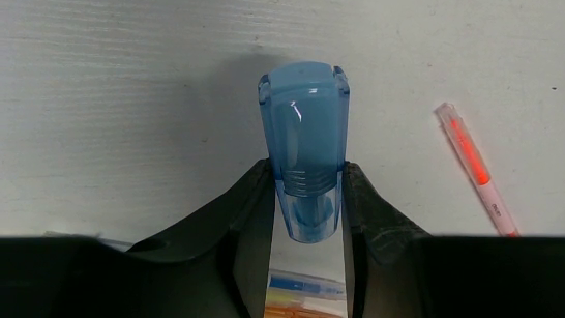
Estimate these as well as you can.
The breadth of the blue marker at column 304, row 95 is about 25 millimeters.
